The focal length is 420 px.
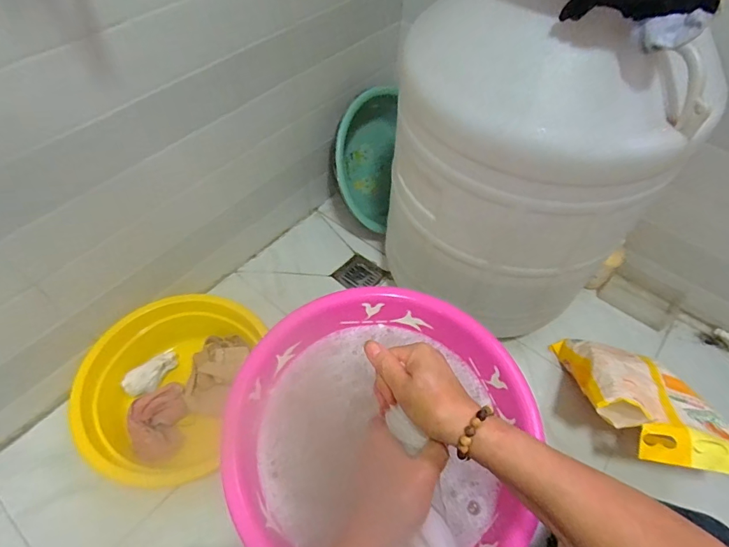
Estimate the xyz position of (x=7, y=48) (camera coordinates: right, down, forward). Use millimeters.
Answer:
(-431, -271, 502)

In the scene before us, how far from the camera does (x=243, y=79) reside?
81.2cm

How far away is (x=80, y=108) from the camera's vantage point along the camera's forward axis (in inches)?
23.49

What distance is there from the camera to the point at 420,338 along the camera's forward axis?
0.608m

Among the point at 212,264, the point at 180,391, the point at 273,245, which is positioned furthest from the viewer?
the point at 273,245

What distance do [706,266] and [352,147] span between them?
863 millimetres

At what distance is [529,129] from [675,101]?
18.8 cm

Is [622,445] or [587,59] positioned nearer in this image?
[587,59]

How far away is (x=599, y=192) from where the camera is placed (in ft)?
1.805

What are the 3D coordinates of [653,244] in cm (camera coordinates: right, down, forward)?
(66.0, -6.6, 96.9)

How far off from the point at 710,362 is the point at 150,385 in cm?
122.0

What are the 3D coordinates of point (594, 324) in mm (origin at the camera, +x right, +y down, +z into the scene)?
(548, 121, 1010)

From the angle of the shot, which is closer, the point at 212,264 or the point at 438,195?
the point at 438,195

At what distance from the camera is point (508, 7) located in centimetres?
47.7

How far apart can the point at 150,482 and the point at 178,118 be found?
65.0cm

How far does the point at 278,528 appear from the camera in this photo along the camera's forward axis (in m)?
0.455

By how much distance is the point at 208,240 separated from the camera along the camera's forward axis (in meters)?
0.949

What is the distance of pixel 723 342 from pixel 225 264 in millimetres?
1171

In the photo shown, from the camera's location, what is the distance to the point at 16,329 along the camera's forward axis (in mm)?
711

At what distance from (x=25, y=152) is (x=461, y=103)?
0.585 m

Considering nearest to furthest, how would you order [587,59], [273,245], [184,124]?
[587,59], [184,124], [273,245]

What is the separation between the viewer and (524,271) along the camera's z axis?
684mm

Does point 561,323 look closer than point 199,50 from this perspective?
No
